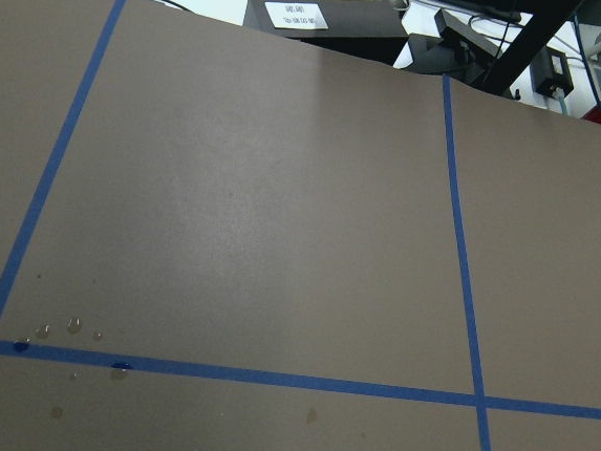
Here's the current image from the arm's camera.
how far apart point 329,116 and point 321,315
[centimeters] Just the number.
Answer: 23
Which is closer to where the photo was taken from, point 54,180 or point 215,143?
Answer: point 54,180
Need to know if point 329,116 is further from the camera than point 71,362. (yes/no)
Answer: yes
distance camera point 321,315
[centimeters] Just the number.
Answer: 42
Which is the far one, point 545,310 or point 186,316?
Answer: point 545,310
